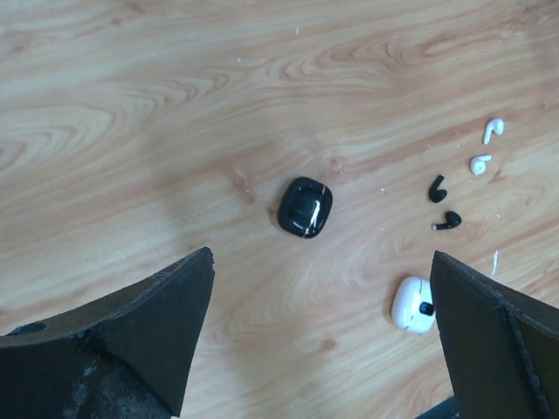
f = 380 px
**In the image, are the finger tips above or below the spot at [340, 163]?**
below

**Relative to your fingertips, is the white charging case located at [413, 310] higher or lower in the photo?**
lower

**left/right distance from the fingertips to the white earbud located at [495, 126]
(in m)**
0.192 m to the right

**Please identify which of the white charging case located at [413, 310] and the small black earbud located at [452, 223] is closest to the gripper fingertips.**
the white charging case

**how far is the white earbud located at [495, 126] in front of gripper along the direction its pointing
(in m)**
0.259 m

